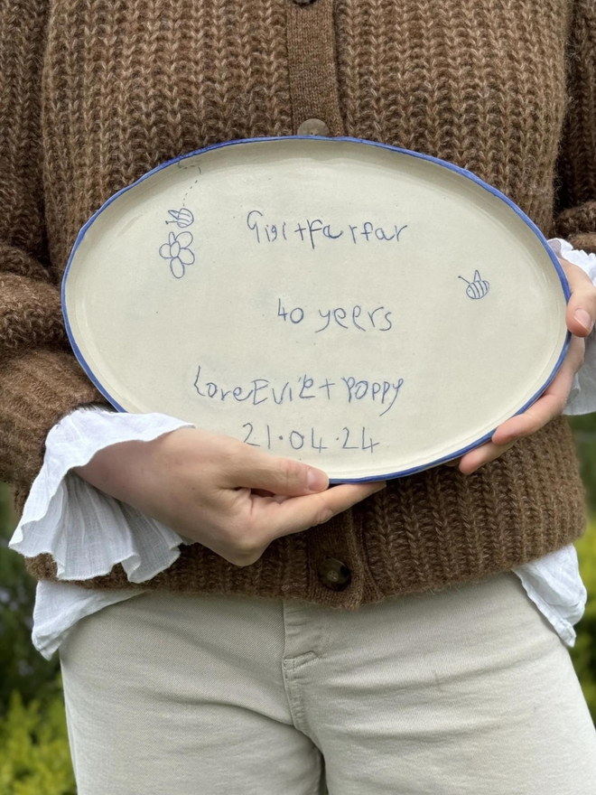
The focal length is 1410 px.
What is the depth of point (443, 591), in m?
0.88
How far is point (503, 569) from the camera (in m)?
0.87
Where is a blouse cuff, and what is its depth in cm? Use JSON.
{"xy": [91, 509], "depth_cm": 86.0}
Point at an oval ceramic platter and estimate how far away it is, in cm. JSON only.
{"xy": [319, 303], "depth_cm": 84.3}
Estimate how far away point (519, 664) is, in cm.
88.1
